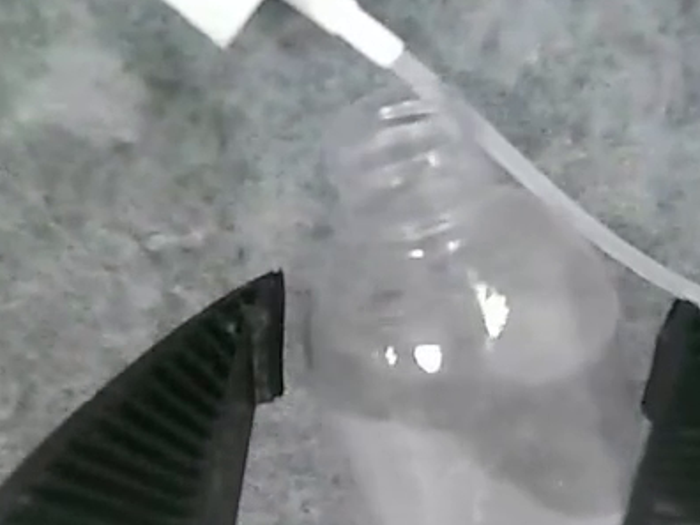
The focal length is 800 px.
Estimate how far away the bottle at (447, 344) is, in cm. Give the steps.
Real span: about 5.2 cm
Endpoints: (306, 344), (614, 344)
Span in the image = 614 - 306 = 308 px
Distance = focal length * real span / span in the image = 800 * 5.2 / 308 = 13.5 cm
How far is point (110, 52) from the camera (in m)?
0.12
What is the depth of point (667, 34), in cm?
11.1
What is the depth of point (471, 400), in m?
0.14
